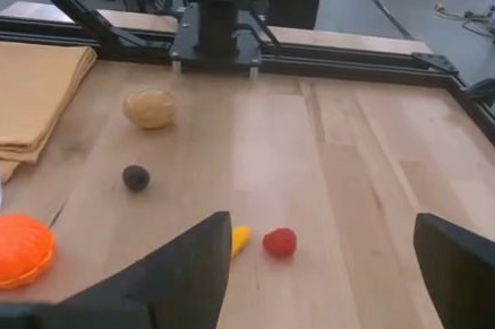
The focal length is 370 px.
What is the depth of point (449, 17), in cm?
379.9
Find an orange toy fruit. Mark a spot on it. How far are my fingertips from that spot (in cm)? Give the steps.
Where the fingertips would meet: at (317, 235), depth ~ 10.9 cm
Orange toy fruit: at (7, 245), depth ~ 23.8 cm
Ahead = object depth - fingertip depth = 23.8 - 10.9 = 12.9 cm
Right of the fingertips ~ -19.2 cm
Down from the fingertips ~ 3.0 cm
Total distance = sqrt(ahead**2 + right**2 + down**2) = sqrt(12.9**2 + (-19.2)**2 + 3.0**2) = 23.3 cm
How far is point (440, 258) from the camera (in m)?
0.088
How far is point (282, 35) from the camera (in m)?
0.617
